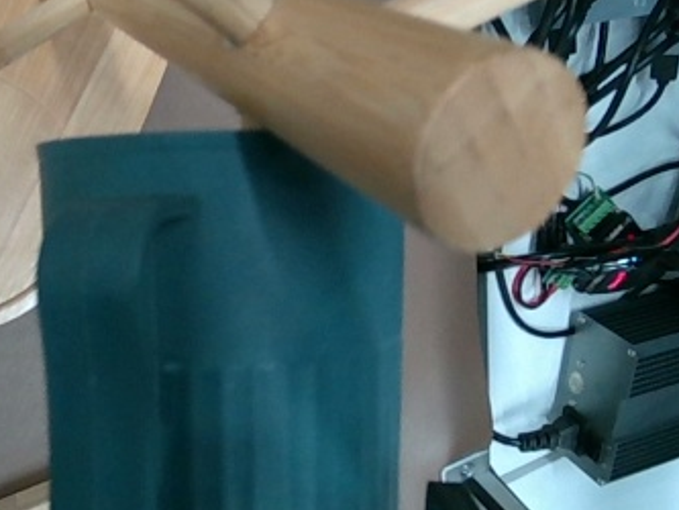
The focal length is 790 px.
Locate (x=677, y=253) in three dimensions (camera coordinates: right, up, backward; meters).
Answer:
(0.232, 0.001, -0.578)

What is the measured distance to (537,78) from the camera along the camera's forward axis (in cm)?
9.0

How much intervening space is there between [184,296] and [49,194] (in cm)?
3.6

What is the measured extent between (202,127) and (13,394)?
0.554 feet

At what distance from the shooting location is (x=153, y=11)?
165mm

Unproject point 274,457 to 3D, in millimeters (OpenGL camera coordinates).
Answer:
(-12, -37, -144)

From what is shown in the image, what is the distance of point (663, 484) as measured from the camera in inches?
29.92

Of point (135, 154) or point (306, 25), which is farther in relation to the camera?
point (135, 154)

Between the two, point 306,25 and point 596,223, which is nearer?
point 306,25

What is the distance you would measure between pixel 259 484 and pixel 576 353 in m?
0.490

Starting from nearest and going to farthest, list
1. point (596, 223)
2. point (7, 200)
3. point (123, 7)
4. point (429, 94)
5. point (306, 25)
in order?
point (429, 94) < point (306, 25) < point (123, 7) < point (7, 200) < point (596, 223)

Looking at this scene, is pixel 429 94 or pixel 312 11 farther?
pixel 312 11

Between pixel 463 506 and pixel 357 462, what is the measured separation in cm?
2.3

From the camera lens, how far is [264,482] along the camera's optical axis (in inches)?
5.64

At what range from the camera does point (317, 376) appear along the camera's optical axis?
0.147 meters

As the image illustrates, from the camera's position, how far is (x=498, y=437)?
1.957ft

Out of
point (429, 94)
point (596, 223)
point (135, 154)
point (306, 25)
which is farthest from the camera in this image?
point (596, 223)

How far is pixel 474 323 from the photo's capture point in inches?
21.04

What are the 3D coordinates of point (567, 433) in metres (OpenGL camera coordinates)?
(0.165, -0.131, -0.609)

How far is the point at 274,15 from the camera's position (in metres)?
0.121

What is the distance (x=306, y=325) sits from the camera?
14.5cm

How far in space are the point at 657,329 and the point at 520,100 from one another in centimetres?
51.8
